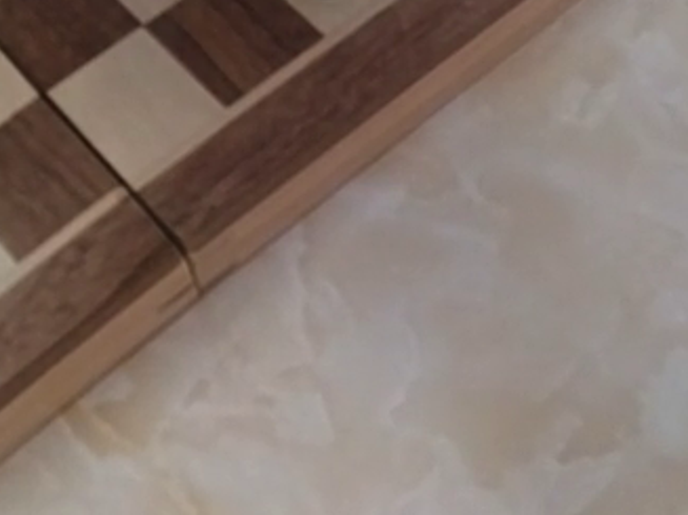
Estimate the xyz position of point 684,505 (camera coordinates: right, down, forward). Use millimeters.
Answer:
(75, 55, 227)

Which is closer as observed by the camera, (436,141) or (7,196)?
(7,196)

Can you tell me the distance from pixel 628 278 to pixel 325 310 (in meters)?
0.072

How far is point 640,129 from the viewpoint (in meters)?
0.264

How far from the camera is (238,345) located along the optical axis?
9.46 inches

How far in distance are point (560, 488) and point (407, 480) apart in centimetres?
3.4

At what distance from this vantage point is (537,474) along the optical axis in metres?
0.229

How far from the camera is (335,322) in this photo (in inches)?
9.55

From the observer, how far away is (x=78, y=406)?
0.767 ft

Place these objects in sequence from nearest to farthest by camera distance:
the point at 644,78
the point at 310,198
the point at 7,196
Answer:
the point at 7,196 < the point at 310,198 < the point at 644,78

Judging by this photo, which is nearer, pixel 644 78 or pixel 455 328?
pixel 455 328

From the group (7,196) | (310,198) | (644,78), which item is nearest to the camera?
(7,196)

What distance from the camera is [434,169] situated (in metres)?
0.259

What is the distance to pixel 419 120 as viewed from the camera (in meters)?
0.261

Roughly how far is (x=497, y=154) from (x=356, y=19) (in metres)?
0.048

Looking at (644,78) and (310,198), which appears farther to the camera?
(644,78)

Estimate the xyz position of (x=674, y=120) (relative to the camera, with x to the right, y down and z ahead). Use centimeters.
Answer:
(8.4, -3.5, 26.6)

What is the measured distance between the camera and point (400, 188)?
257 mm

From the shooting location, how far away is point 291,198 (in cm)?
23.9

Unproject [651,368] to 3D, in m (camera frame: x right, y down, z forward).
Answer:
(0.070, 0.025, 0.239)

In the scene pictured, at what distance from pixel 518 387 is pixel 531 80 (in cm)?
8.1

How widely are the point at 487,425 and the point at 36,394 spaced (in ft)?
0.318

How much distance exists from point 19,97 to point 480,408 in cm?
12.5
